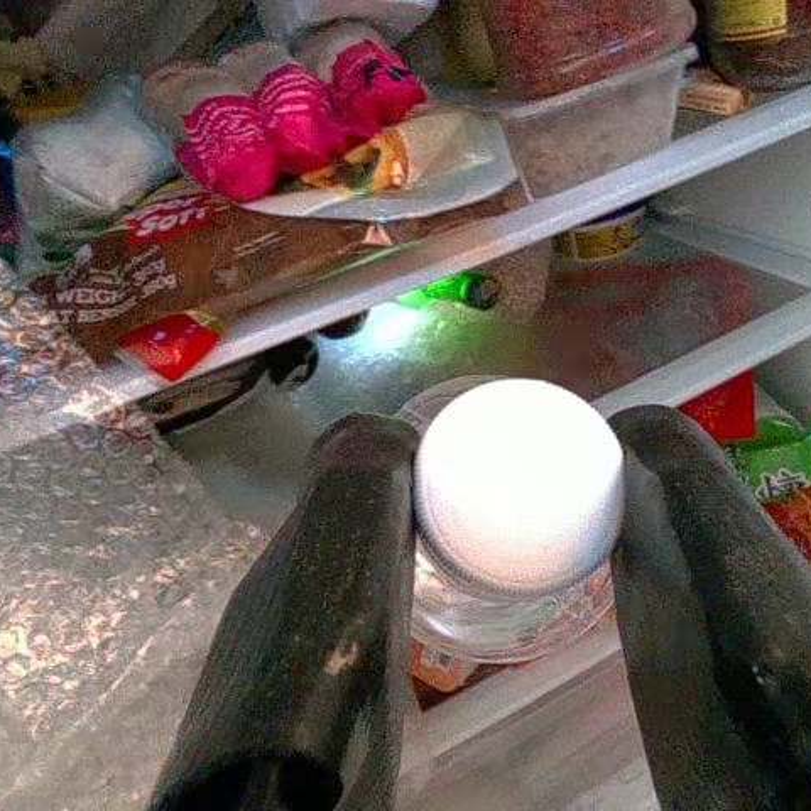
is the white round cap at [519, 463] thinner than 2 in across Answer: yes
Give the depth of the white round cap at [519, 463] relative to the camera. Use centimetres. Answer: The white round cap at [519, 463] sits about 8.6 cm away.
